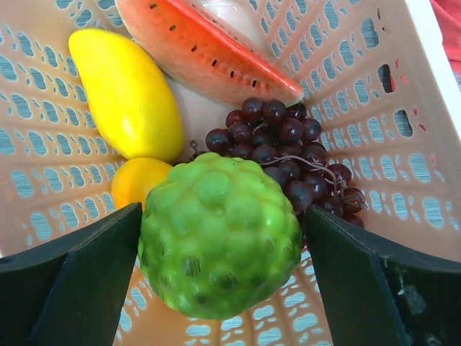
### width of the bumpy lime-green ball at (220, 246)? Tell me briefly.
Looks like 0.067 meters.

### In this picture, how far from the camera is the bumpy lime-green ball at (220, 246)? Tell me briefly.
Looks like 0.105 meters.

